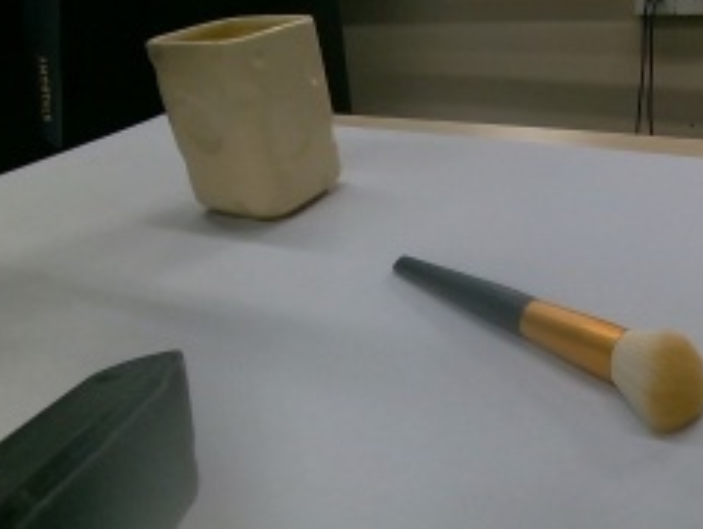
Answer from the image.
<question>Trimming a strip off just one side edge, which side, right or left, would you crop to cut out the dark tapered handle at column 491, row 299 but keep the makeup brush at column 648, row 362?
[A] left
[B] right</question>
<answer>A</answer>
<question>Drawing a vertical divider line midway between the dark tapered handle at column 491, row 299 and the cup at column 240, row 66, which side of it is the dark tapered handle at column 491, row 299 on, left or right?
[A] left
[B] right</question>
<answer>B</answer>
<question>Which side of the cup at column 240, row 66 is the makeup brush at column 648, row 362 on, left or right?
[A] left
[B] right</question>
<answer>B</answer>
<question>If someone denied that the makeup brush at column 648, row 362 is farther from the camera than the cup at column 240, row 66, would they be wrong or right?
[A] right
[B] wrong</question>
<answer>A</answer>
